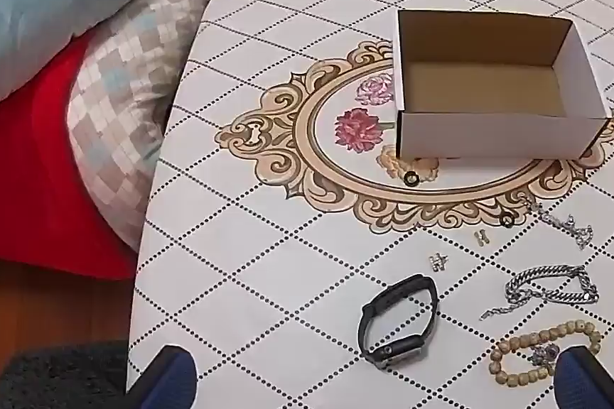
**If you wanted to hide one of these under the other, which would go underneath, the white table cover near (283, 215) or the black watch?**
The black watch

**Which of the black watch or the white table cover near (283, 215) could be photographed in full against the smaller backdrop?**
The black watch

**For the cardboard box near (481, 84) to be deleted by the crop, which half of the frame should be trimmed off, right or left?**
Right

